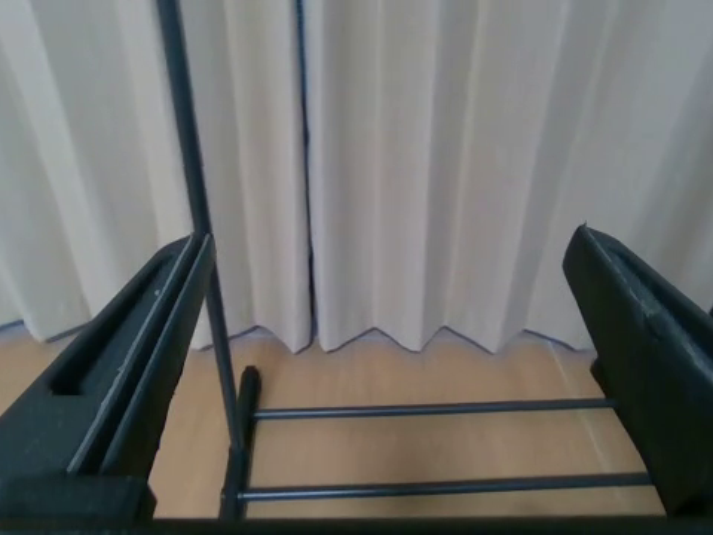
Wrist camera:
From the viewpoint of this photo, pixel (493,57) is 30 inches away.
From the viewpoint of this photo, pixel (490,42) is 30 inches away.
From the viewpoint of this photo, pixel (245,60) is 31 inches away.
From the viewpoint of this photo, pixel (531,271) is 39 inches away.
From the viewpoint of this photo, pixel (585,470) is 34 inches away.
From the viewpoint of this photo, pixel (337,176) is 34 inches away.
